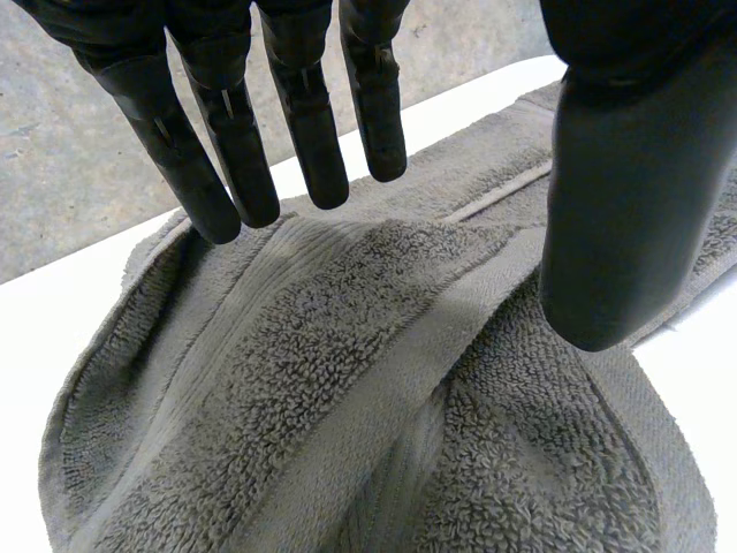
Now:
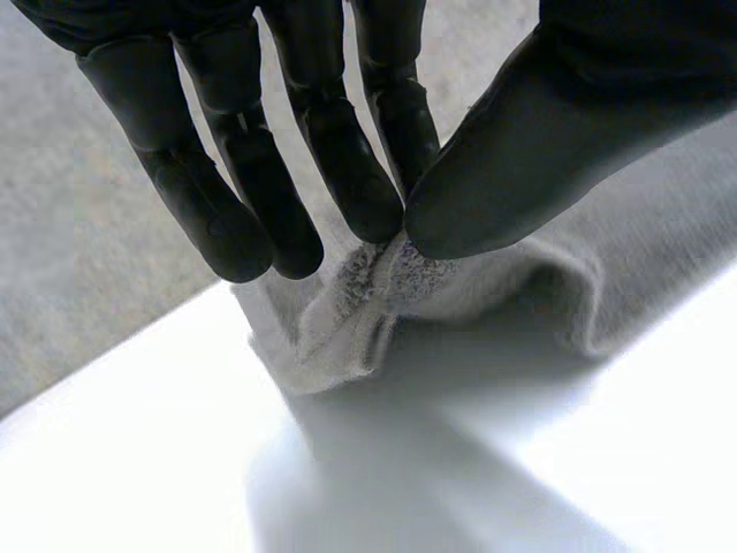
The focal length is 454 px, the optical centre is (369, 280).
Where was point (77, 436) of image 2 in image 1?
out of view
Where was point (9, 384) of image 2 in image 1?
out of view
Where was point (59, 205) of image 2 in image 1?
out of view
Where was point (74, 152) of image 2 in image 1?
out of view
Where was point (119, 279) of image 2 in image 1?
out of view
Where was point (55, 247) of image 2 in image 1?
out of view
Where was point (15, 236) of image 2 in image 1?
out of view
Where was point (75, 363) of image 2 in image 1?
out of view
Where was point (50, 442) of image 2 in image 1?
out of view
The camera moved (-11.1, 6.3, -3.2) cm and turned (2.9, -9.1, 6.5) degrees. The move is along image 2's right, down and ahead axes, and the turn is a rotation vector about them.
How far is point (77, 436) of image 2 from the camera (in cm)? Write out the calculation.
Match in image 1: out of view, so can't triangulate
Depth ≈ 40.6 cm
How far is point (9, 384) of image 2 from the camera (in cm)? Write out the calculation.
Match in image 1: out of view, so can't triangulate
Depth ≈ 53.4 cm
